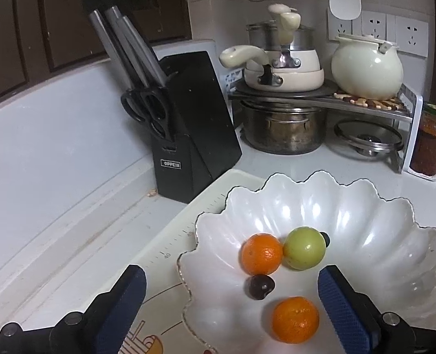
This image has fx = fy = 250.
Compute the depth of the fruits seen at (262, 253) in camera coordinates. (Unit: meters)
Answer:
approximately 0.253 metres
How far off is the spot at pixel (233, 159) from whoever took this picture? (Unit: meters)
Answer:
approximately 0.485 metres
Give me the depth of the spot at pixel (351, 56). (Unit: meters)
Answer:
approximately 0.397 metres
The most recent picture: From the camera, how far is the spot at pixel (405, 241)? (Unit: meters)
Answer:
approximately 0.235 metres
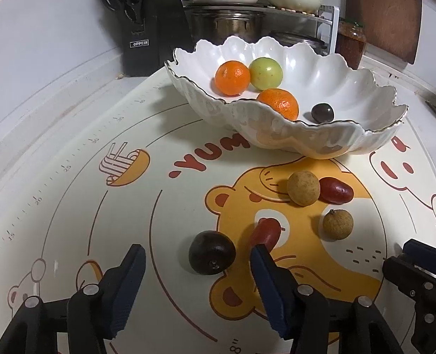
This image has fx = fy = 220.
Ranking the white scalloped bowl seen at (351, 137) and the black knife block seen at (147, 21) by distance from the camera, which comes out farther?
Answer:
the black knife block
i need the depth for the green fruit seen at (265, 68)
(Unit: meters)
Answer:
approximately 0.251 metres
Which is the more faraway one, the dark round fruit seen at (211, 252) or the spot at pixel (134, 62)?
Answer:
the spot at pixel (134, 62)
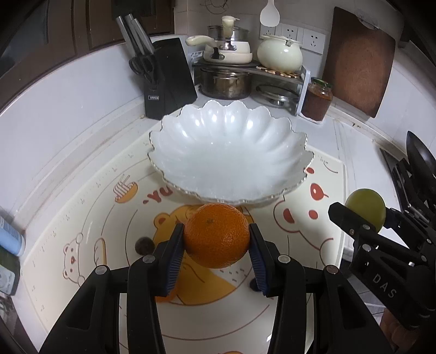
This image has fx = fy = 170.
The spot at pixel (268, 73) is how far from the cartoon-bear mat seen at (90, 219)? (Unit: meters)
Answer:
approximately 0.591 metres
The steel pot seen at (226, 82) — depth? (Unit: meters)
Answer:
approximately 0.484 metres
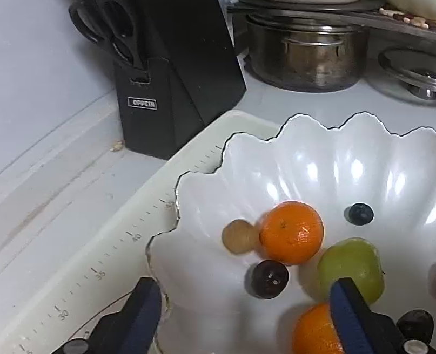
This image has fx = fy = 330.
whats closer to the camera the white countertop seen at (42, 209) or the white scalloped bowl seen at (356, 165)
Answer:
the white scalloped bowl
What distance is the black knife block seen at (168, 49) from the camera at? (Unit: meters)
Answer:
approximately 0.302 metres
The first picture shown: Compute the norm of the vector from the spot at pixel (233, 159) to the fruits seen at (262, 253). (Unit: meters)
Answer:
approximately 0.259 metres
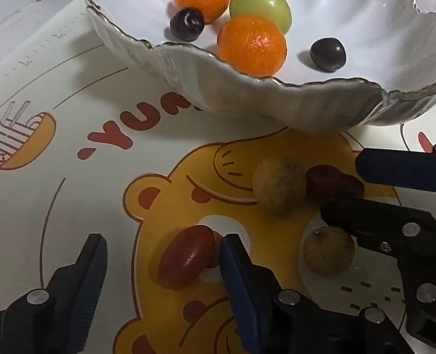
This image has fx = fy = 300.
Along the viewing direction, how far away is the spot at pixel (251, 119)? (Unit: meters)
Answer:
approximately 0.182 metres
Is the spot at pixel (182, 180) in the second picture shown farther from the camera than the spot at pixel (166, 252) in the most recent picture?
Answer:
yes
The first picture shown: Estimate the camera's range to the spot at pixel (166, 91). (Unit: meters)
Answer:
approximately 0.305 metres
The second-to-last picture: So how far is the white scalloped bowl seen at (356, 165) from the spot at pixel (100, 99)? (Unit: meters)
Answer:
approximately 0.312 metres
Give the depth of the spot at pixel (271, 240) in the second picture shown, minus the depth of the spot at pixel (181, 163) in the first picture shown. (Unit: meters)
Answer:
-0.255 metres
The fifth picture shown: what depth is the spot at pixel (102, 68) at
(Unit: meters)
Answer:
approximately 0.208 metres
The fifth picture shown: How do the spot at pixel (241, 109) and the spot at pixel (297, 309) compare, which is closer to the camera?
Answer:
the spot at pixel (297, 309)
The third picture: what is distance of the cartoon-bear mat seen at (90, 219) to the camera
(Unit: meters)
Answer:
approximately 0.235 metres
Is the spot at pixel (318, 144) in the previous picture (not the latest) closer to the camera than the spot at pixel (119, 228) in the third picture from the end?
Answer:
no
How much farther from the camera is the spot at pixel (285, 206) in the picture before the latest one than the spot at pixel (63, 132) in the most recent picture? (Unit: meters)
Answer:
0.070 metres
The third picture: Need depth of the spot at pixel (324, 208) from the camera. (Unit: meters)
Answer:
approximately 0.259 metres
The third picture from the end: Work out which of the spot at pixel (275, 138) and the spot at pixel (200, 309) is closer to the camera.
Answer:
the spot at pixel (200, 309)
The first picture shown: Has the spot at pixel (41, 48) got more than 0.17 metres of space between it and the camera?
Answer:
yes
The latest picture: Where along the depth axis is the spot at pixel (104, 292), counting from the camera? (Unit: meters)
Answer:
approximately 0.118 metres
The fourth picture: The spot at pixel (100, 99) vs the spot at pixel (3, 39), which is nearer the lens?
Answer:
the spot at pixel (3, 39)
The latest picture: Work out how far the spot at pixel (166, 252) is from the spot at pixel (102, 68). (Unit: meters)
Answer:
approximately 0.161 metres
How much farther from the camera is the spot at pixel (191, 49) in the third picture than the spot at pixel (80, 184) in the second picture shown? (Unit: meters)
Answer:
0.262 metres
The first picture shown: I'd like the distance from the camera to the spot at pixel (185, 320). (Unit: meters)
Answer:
approximately 0.168 metres
